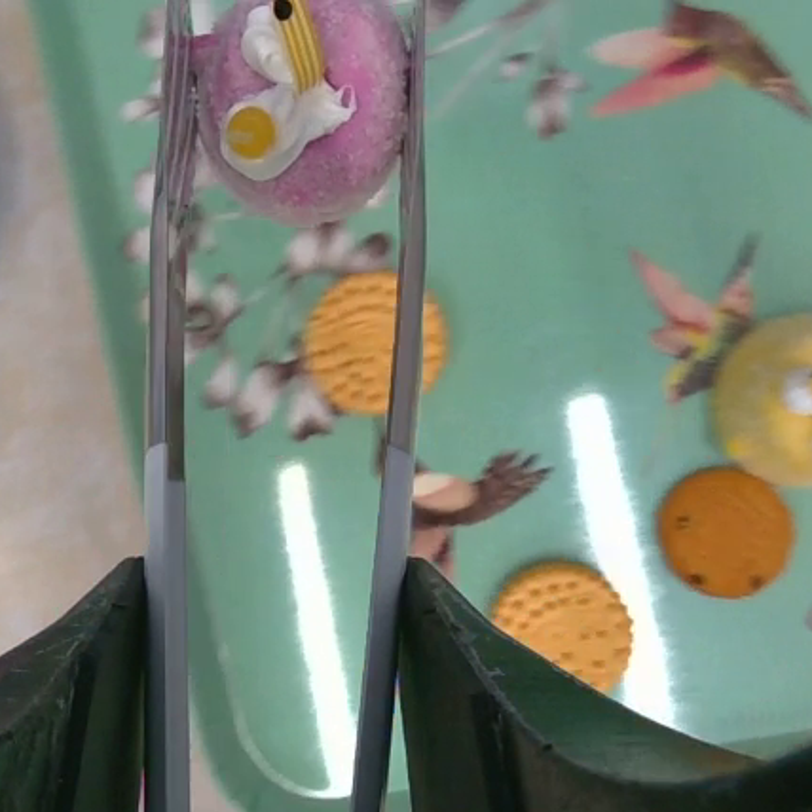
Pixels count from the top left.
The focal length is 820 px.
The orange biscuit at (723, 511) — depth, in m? 0.267 m
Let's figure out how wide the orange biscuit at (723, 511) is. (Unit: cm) 4.3 cm
